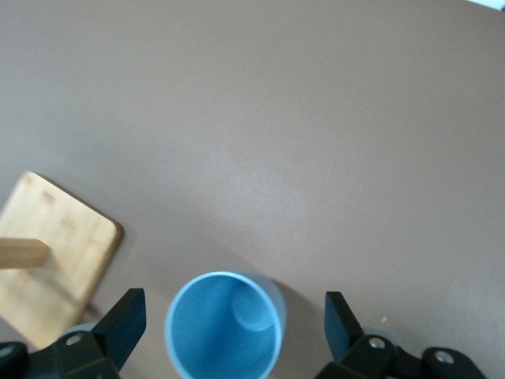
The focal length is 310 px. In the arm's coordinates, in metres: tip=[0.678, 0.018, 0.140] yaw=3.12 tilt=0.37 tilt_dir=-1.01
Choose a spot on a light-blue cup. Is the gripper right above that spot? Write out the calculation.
Light-blue cup: at (225, 324)
Spot straight below the gripper: (260, 295)
Offset right in the picture ≈ -0.046 m
Offset up in the picture ≈ -0.032 m
Picture right, in the arm's axes = (cos(yaw), sin(yaw)) = (cos(3.12), sin(3.12)) = (-1.000, 0.022)
Picture up, in the arm's axes = (-sin(yaw), cos(yaw)) = (-0.022, -1.000)
Move = offset right * picture right + offset up * picture up = -0.046 * (-1.000, 0.022) + (-0.032) * (-0.022, -1.000) = (0.047, 0.031) m
Target = tip + move = (0.678, 0.018) + (0.047, 0.031) = (0.725, 0.049) m
Length of the move = sqrt(0.047^2 + 0.031^2) = 0.056 m
Lined up (within 0.02 m)? 0.056 >= 0.02, so no
